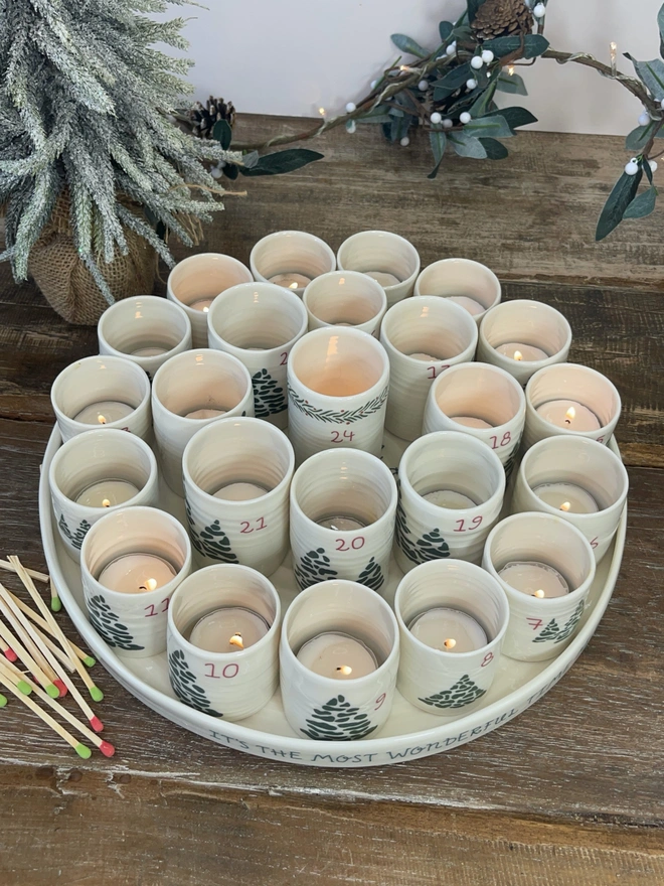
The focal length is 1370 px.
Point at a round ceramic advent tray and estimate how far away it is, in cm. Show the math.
Location: (273, 721)
Edges: (79, 632), (554, 685)
Apparent span = √((554 - 79)² + (685 - 632)²) = 478 px
Actual span ≈ 22.9 cm
Depth = focal length × actual span / apparent span = 1370 × 22.9 / 478 = 65.6 cm
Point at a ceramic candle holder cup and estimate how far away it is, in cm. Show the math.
Location: (329, 693)
Edges: (333, 739), (343, 582)
Apparent span = √((343 - 333)² + (739 - 582)²) = 157 px
Actual span ≈ 7.3 cm
Depth = focal length × actual span / apparent span = 1370 × 7.3 / 157 = 63.7 cm
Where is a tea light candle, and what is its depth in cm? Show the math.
Location: (449, 630)
Edges: (410, 622), (488, 638)
Apparent span = √((488 - 410)² + (638 - 622)²) = 80 px
Actual span ≈ 3.9 cm
Depth = focal length × actual span / apparent span = 1370 × 3.9 / 80 = 66.8 cm
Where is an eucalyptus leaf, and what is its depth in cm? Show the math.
Location: (618, 203)
Edges: (597, 240), (639, 167)
Apparent span = √((639 - 597)² + (240 - 167)²) = 84 px
Actual span ≈ 4.9 cm
Depth = focal length × actual span / apparent span = 1370 × 4.9 / 84 = 79.9 cm
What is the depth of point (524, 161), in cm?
97.7
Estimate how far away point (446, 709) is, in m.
0.654
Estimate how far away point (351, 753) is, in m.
0.639
